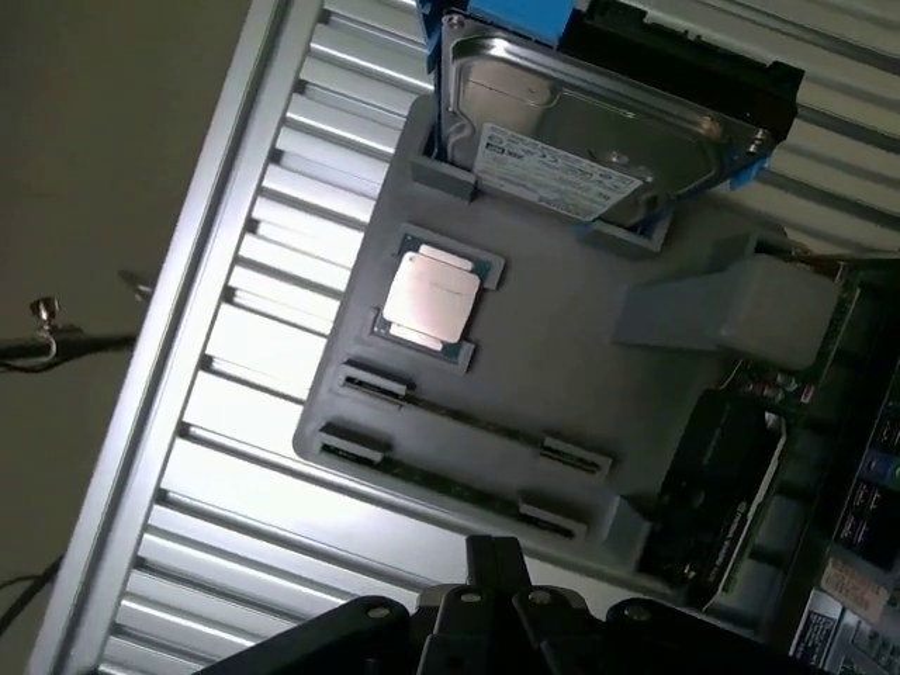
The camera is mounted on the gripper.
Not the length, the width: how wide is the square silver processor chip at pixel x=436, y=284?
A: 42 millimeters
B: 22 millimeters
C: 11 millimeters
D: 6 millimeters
A: 42 millimeters
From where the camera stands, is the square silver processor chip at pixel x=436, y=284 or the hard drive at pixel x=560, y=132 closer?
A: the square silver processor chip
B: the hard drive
B: the hard drive
